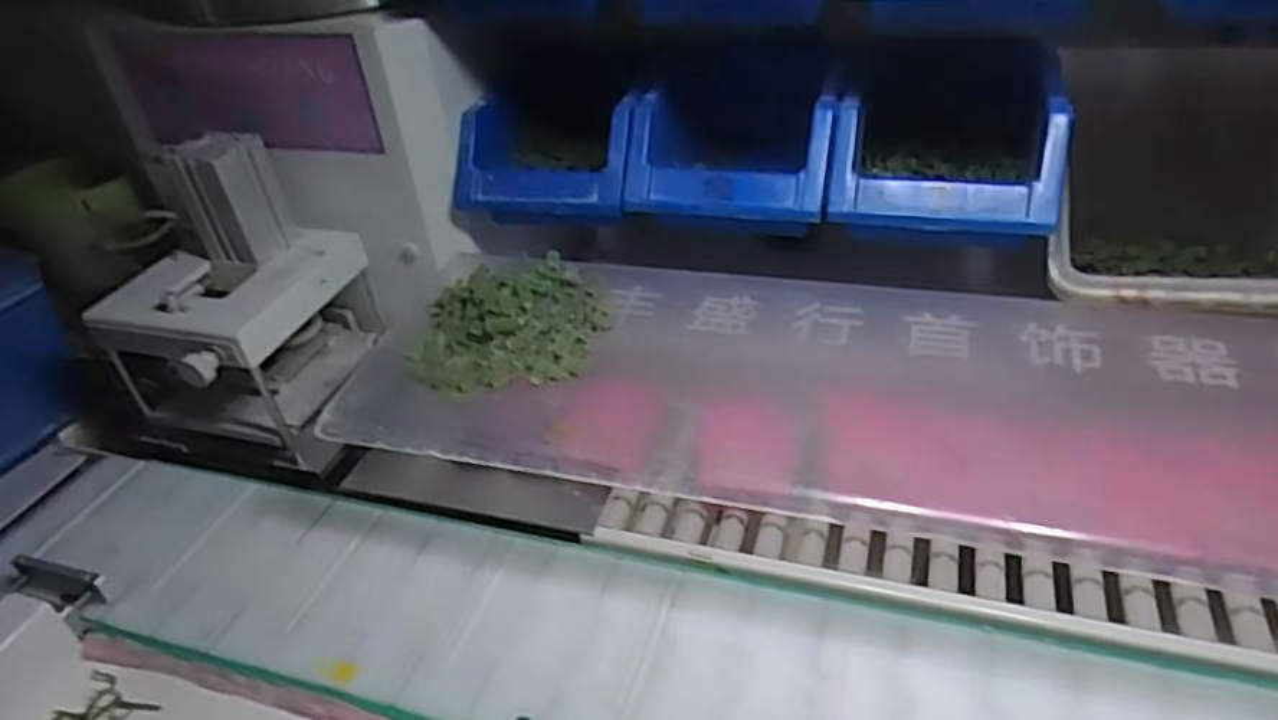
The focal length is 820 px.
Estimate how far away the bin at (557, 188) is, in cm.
57.4
